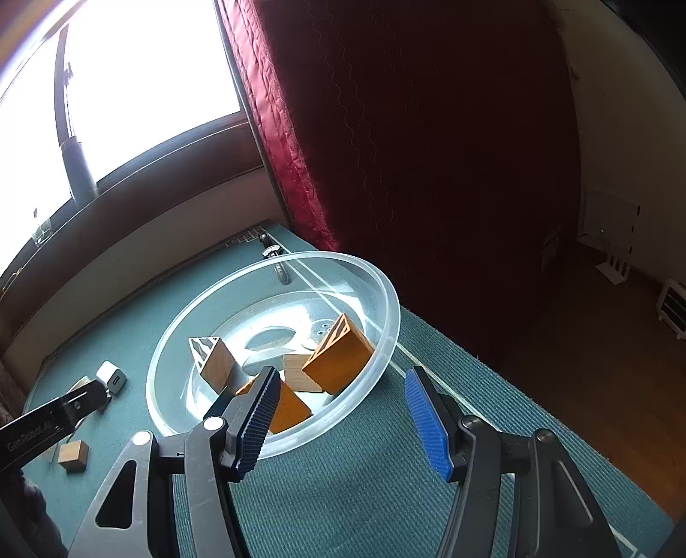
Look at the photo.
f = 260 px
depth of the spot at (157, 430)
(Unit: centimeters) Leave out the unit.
16.9
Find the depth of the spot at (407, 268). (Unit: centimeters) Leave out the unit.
42.2
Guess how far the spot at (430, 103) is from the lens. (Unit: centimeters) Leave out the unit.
31.3
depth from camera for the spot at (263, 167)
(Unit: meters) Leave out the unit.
0.503
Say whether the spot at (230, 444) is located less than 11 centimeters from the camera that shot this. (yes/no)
Yes
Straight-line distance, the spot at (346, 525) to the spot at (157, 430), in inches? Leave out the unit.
7.1
